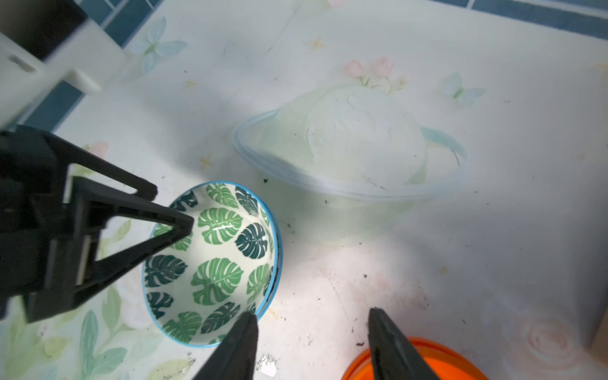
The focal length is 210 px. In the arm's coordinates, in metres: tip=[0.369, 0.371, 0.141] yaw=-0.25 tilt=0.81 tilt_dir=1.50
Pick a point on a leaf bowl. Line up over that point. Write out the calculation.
Leaf bowl: at (214, 263)
Where the gripper would land: (329, 292)
Error right in the picture ≈ -0.115 m
Error up in the picture ≈ 0.025 m
Picture right, in the arm's axes = (cos(yaw), sin(yaw)) = (cos(-0.25), sin(-0.25)) = (0.969, -0.247)
Picture up, in the arm's axes = (-sin(yaw), cos(yaw)) = (0.247, 0.969)
Move = error right × picture right + error up × picture up = -0.115 × (0.969, -0.247) + 0.025 × (0.247, 0.969) = (-0.105, 0.053) m
New position = tip + move = (0.369, 0.371) + (-0.105, 0.053) = (0.264, 0.424) m
Distance to move = √((-0.105)² + 0.053²) = 0.118 m
Lined up before the move (within 0.02 m)? 0.118 ≥ 0.02, so no
